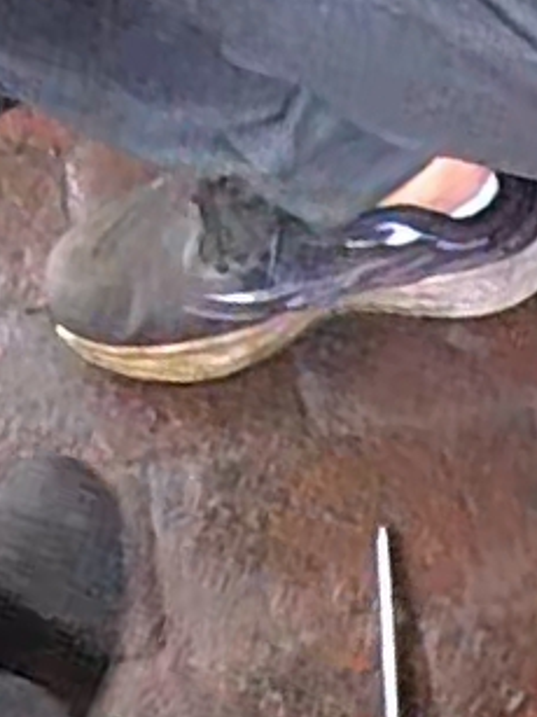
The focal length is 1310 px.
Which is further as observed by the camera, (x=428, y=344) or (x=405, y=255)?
(x=428, y=344)

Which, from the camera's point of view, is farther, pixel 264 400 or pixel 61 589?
pixel 264 400

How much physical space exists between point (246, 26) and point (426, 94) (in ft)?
0.23

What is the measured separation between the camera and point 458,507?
0.63 meters

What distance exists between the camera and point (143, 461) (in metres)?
0.64

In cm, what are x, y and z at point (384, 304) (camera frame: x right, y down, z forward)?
(5.8, -2.6, 66.8)

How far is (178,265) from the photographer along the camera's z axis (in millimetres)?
633

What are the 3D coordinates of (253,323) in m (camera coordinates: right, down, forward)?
(-0.007, -0.016, 0.635)

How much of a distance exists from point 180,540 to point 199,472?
0.04m

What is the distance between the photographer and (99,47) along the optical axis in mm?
421

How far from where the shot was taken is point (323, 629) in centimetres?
60.0

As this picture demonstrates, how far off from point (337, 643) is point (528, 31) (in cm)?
29.7

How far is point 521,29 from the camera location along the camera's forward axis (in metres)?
0.41

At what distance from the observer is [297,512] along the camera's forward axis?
631mm

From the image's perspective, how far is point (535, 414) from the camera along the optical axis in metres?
0.65

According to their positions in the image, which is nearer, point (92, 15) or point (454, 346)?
point (92, 15)

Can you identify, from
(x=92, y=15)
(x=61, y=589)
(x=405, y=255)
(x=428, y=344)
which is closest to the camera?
(x=61, y=589)

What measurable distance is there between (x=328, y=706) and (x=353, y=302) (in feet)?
0.66

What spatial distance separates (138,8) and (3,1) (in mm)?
40

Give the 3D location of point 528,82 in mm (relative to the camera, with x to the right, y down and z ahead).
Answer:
(84, -87, 437)

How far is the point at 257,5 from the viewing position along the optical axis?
1.346 feet

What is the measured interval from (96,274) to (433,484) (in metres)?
0.19

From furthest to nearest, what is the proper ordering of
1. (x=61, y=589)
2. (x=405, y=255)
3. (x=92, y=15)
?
1. (x=405, y=255)
2. (x=92, y=15)
3. (x=61, y=589)
